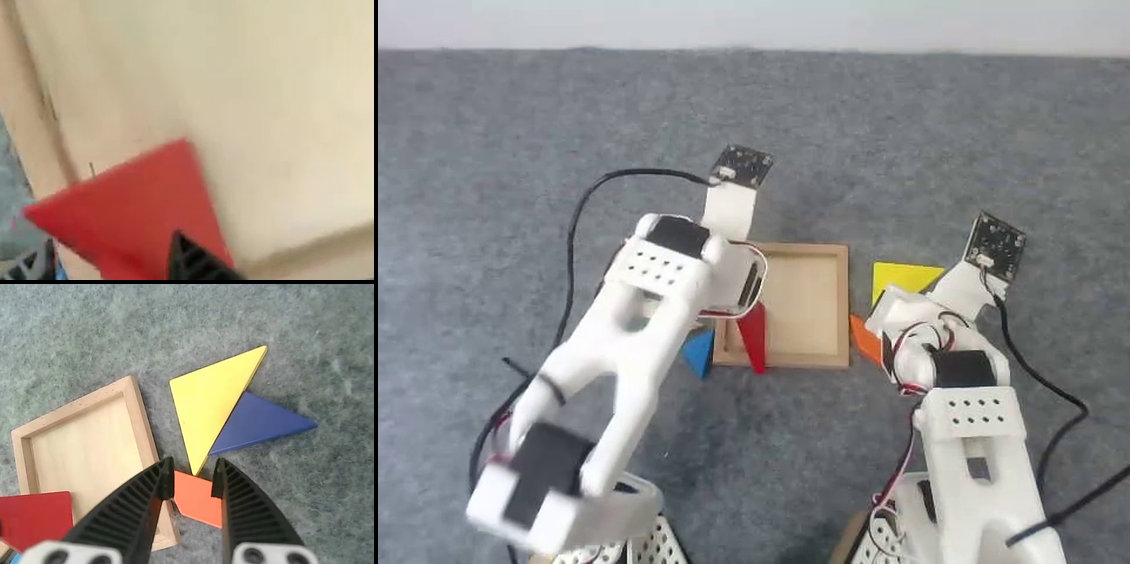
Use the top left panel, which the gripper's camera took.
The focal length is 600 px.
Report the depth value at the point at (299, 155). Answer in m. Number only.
0.171
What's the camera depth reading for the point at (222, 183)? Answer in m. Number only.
0.171
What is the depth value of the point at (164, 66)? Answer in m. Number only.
0.160
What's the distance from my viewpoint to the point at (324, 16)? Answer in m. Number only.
0.158
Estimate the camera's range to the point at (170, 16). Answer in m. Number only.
0.156
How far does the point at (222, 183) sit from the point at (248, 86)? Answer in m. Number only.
0.028
